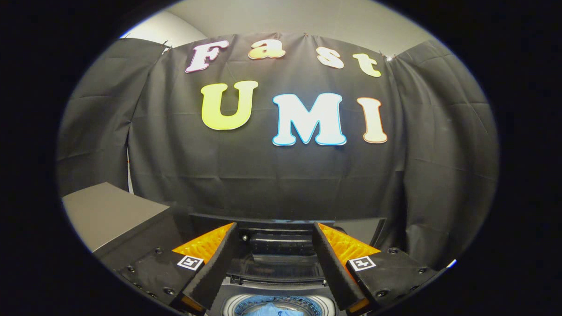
Camera distance of pixel (172, 177)? I need it in centimetres. Digits only.
Answer: 67.5
Camera distance of pixel (348, 208)? I need it in centimetres. Digits only.
Answer: 69.4
Camera distance of pixel (156, 112)? I need it in centimetres. Digits only.
Answer: 61.6
Camera distance of pixel (327, 57)? I need it in centimetres. Digits only.
Answer: 70.8
Camera distance of pixel (181, 144)? I need it in centimetres. Digits only.
Answer: 68.4
Camera distance of pixel (174, 132)? I need it in centimetres. Digits only.
Answer: 66.9
Camera distance of pixel (240, 207)? I need it in centimetres. Digits only.
Answer: 72.6
